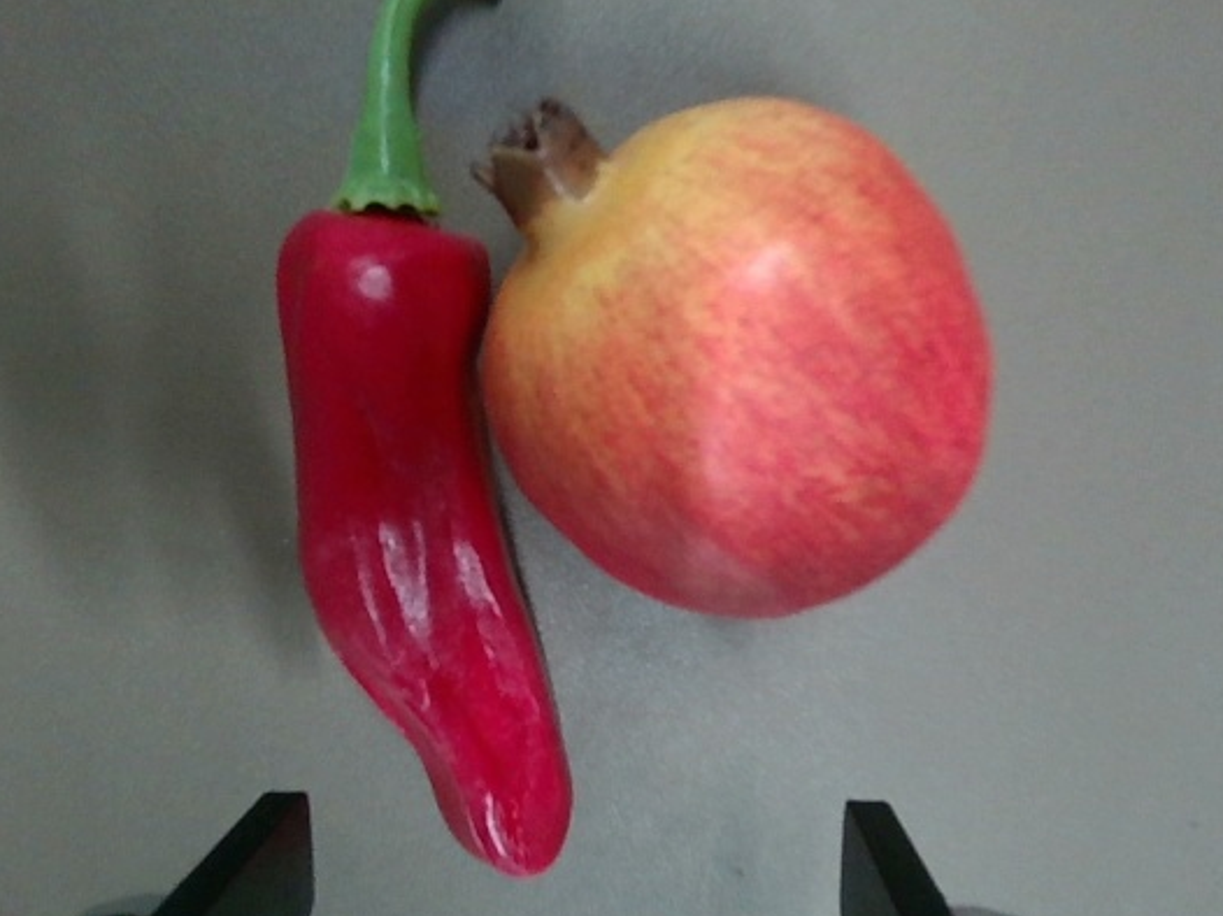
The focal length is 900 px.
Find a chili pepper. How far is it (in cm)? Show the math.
Position in the image: (426, 563)
Endpoints: (382, 7), (445, 818)
Size in the image = sqrt((445 - 382)^2 + (818 - 7)^2) = 813 px
Real size: about 14.5 cm
Distance from the camera = focal length * real size / size in the image = 900 * 14.5 / 813 = 16.1 cm
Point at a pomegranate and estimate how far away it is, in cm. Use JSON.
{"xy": [745, 354], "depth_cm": 10.9}
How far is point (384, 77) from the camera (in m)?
0.140
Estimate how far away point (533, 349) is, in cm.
12.0
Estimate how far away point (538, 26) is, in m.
0.157
